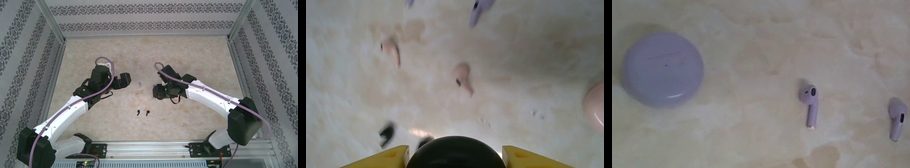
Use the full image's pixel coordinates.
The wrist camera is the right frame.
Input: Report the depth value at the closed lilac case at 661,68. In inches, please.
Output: About 9.3 inches
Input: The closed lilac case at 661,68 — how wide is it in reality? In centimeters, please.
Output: About 4.8 centimeters
